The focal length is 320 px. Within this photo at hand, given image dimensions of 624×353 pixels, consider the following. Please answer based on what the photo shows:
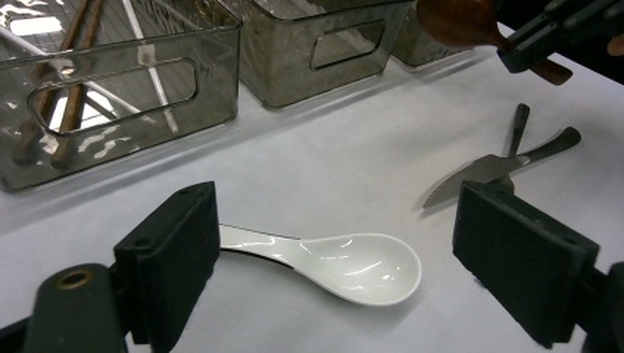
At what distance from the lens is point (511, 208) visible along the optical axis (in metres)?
0.08

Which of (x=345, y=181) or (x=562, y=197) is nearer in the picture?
(x=345, y=181)

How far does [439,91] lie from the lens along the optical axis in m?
0.34

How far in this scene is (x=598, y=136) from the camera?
0.34 meters

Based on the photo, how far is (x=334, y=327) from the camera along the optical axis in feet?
0.54

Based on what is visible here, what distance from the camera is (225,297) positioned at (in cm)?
16.4

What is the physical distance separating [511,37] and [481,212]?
0.818 ft

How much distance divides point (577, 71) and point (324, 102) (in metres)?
0.40

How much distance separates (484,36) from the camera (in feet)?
0.79

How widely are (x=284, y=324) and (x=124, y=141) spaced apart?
14.6 centimetres

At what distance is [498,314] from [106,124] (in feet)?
0.83

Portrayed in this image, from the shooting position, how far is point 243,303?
16.4 cm

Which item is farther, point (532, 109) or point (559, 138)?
point (532, 109)

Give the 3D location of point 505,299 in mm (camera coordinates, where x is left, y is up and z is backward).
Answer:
(-48, -30, -79)

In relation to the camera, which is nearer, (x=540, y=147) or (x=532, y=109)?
(x=540, y=147)

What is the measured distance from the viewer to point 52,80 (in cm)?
15.0

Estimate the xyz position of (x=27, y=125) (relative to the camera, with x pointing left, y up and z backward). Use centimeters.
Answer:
(14.1, 2.5, -15.7)

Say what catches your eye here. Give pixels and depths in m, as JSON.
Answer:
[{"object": "white ceramic spoon", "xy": [346, 265], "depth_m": 0.188}]
